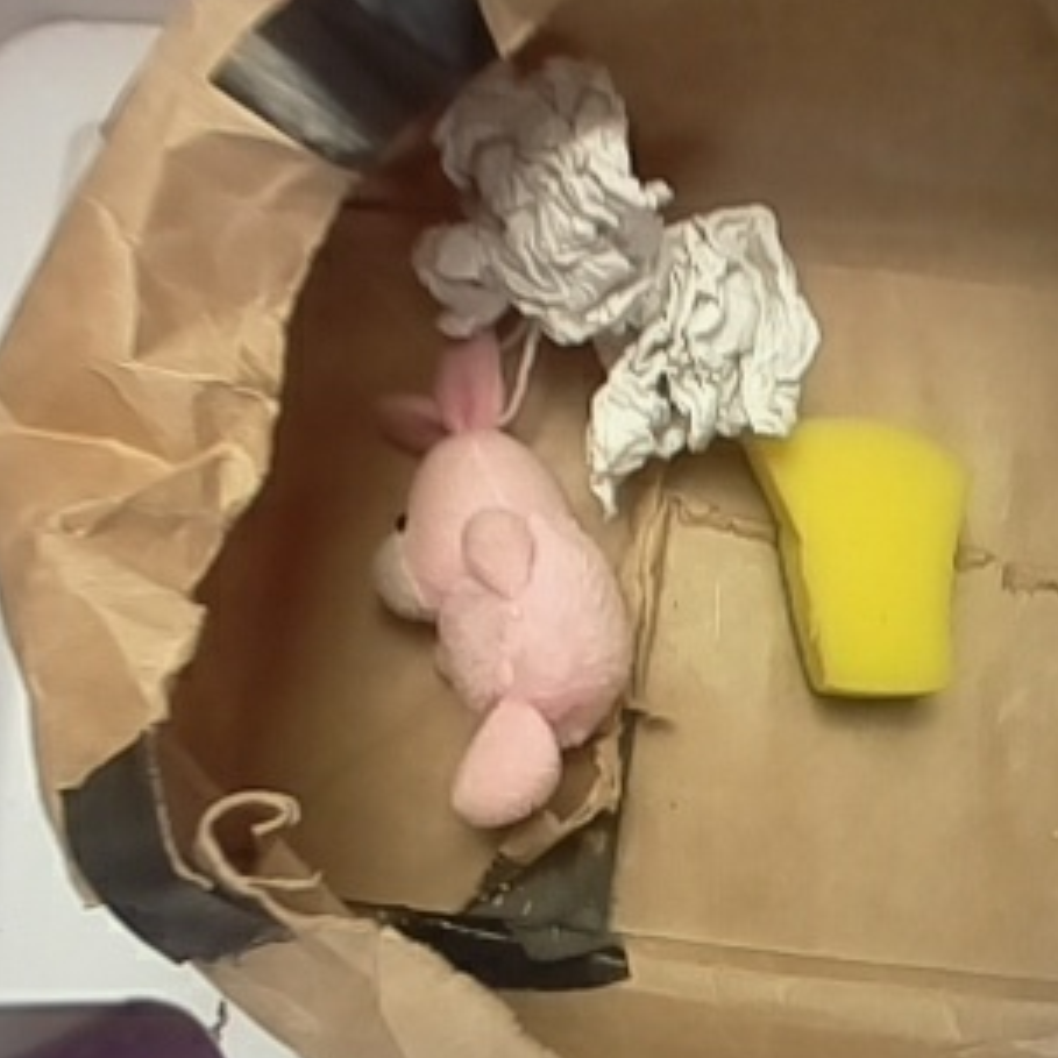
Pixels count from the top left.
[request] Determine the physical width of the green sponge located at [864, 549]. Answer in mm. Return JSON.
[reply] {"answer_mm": 33}
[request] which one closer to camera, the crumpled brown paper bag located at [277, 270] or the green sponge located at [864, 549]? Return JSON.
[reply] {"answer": "crumpled brown paper bag"}
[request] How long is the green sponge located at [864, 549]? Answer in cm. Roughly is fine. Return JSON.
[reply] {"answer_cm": 5}
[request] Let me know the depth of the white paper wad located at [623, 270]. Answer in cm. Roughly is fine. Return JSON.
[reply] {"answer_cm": 20}
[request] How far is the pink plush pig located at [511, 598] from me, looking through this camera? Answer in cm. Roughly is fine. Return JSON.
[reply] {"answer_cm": 20}
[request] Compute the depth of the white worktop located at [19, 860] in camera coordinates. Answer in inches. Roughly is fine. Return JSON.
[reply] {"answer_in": 10}
